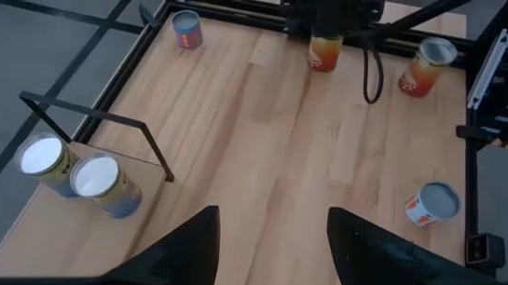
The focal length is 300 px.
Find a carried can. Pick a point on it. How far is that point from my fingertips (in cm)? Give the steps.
Where the fingertips would meet: pixel (279, 223), depth ≈ 11.0 cm
Carried can: pixel (432, 208), depth ≈ 48.1 cm
Forward = object depth - fingertip depth = 48.1 - 11.0 = 37.1 cm
Right of the fingertips ≈ 28.0 cm
Down from the fingertips ≈ 4.1 cm
Total distance = sqrt(forward^2 + right^2 + down^2) = sqrt(37.1^2 + 28.0^2 + 4.1^2) = 46.7 cm
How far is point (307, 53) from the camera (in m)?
0.71
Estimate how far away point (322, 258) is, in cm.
50.0
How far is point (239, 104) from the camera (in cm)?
64.3
